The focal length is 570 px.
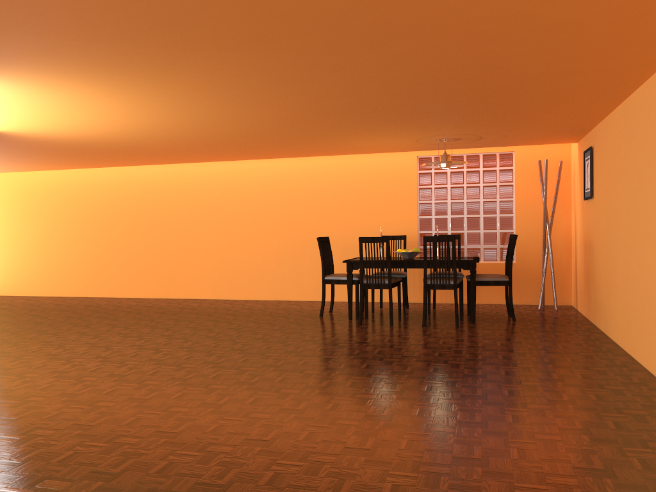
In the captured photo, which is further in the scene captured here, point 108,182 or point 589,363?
point 108,182

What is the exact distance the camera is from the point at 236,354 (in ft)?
13.1

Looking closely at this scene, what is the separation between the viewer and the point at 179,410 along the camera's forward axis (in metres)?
2.74

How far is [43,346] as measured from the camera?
173 inches

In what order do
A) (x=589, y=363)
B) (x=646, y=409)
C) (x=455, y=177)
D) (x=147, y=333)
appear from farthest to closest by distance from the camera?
(x=455, y=177) > (x=147, y=333) > (x=589, y=363) > (x=646, y=409)

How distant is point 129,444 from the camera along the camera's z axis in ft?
7.61

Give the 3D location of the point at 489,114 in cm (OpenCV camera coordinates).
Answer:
(122, -99, 429)

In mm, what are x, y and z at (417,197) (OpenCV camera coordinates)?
(1043, -565, 6633)

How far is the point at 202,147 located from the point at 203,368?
2764 millimetres

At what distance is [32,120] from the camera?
4.21 m

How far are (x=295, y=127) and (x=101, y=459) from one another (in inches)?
124

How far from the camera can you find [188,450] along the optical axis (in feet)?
7.35

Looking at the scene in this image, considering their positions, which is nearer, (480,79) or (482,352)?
(480,79)

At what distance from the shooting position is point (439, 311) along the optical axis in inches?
235

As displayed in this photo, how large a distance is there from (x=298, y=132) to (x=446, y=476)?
11.6 feet

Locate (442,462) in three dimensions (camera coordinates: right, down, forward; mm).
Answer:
(422, 795, 2084)

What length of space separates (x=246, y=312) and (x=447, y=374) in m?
3.13

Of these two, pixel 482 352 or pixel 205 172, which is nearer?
pixel 482 352

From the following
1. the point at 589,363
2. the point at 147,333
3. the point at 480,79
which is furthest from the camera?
the point at 147,333

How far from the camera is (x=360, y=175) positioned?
6.80 m

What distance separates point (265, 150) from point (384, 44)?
11.3 ft

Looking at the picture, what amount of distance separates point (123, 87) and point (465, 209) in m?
4.26

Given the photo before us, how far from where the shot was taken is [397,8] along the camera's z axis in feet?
7.22
